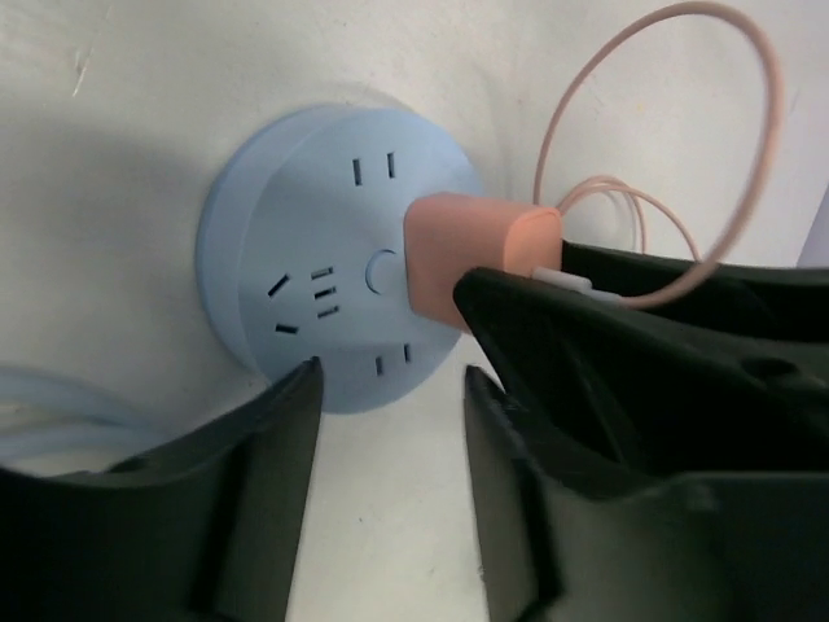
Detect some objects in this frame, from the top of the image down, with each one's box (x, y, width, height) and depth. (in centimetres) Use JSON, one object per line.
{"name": "round blue power strip", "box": [197, 106, 285, 307], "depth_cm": 14.8}
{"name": "light blue cable", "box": [0, 365, 171, 98], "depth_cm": 14.6}

